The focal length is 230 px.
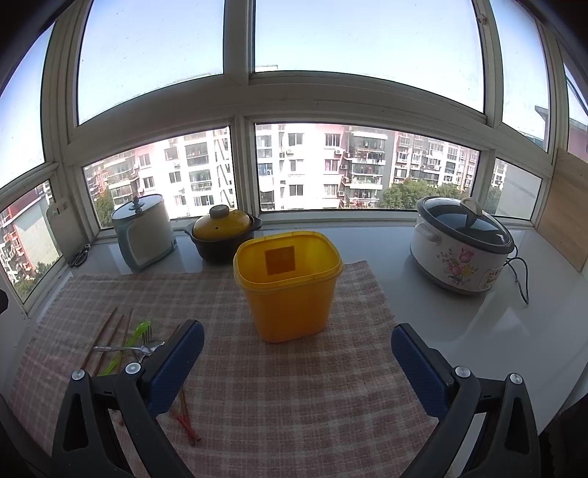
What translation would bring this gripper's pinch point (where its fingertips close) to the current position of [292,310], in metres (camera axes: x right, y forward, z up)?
(-0.006, 0.175, -0.038)

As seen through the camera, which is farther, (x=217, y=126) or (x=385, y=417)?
(x=217, y=126)

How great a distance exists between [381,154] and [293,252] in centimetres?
48.6

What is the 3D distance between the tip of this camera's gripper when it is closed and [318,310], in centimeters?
20.3

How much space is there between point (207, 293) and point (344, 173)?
523 mm

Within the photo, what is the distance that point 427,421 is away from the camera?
0.21 m

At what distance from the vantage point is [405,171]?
665 mm

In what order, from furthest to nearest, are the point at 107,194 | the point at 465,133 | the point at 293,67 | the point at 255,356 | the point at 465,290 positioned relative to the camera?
1. the point at 107,194
2. the point at 465,133
3. the point at 293,67
4. the point at 465,290
5. the point at 255,356

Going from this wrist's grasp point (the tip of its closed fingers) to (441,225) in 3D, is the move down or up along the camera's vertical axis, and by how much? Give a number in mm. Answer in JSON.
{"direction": "up", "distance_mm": 98}

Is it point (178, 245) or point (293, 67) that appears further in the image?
point (178, 245)

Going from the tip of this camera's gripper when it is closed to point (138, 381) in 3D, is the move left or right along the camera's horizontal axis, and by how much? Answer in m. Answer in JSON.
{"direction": "left", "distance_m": 0.057}

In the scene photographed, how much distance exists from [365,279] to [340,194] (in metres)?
0.34

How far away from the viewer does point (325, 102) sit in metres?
0.48

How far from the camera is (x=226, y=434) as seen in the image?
22.1cm

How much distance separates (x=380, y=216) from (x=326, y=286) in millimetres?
516

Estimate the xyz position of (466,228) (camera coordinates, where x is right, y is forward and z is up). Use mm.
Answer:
(367, 385, 59)

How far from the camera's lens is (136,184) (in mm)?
609

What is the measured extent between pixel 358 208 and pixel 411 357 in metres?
0.70

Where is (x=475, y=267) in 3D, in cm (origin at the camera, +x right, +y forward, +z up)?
(36.6, 35.5, -2.4)

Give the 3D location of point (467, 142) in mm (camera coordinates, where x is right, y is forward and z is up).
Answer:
(606, 552, 400)

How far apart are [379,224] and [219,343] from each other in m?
0.60

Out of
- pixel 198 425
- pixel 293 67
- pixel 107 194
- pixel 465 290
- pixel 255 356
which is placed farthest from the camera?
pixel 107 194

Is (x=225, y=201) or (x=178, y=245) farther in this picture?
(x=225, y=201)

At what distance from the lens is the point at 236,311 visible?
40.9 centimetres

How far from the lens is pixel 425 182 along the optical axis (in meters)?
0.69

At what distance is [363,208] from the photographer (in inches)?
28.99

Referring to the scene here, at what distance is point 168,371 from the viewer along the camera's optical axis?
0.07m
